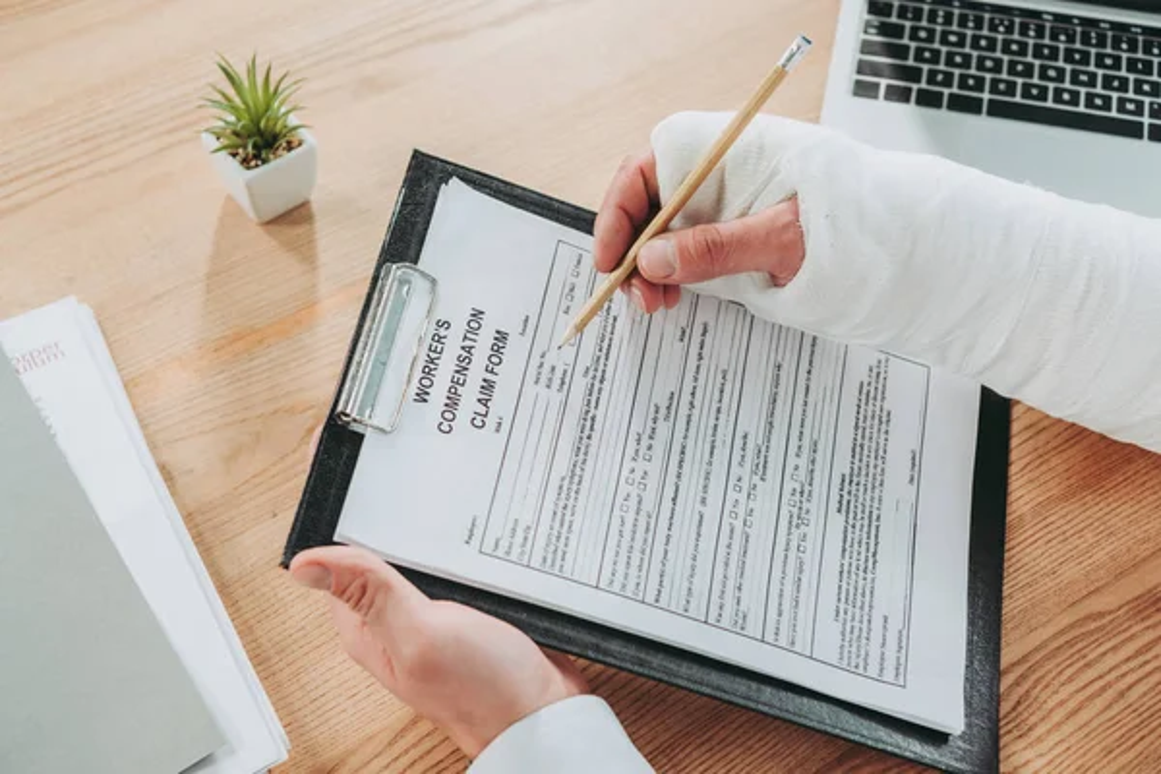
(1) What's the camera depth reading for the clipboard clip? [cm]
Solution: 80
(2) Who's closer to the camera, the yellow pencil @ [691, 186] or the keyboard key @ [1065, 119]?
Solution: yellow pencil
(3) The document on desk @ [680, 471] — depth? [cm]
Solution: 82
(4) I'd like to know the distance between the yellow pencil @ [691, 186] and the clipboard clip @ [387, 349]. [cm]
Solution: 17
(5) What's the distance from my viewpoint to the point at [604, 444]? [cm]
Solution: 81
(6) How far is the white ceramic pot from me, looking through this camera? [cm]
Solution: 85
